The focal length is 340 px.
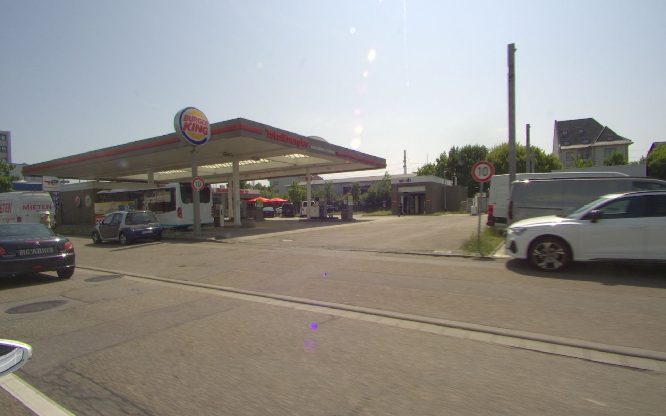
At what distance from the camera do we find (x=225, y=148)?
2202 cm

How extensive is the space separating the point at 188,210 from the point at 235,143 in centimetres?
525

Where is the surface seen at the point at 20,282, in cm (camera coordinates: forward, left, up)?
(768, 705, -148)

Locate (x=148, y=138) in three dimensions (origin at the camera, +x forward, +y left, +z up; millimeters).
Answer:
(21903, 11867, 4717)

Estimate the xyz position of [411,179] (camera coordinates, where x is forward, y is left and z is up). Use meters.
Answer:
(42.01, -9.58, 4.20)

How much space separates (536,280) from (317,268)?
471 centimetres

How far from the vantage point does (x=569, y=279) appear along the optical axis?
6.51 m

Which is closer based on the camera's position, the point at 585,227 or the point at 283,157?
the point at 585,227

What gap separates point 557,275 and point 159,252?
11.7 metres

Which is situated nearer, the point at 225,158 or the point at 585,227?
the point at 585,227

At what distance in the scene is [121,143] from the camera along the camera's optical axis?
2367 cm

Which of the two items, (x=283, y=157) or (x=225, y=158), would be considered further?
(x=283, y=157)

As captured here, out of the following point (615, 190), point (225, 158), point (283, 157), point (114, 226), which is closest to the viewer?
point (615, 190)

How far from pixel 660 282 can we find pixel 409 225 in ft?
51.4

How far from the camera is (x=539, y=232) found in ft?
23.6

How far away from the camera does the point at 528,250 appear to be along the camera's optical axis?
7429 mm

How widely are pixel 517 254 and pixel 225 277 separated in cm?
657

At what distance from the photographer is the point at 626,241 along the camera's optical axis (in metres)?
6.46

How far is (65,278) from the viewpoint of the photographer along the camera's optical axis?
8164 millimetres

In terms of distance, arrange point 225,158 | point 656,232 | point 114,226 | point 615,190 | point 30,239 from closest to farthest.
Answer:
point 656,232 → point 30,239 → point 615,190 → point 114,226 → point 225,158

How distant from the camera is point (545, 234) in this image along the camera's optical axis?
7124 millimetres

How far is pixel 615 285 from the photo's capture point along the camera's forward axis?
6.04 metres

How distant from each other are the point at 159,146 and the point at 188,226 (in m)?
5.94
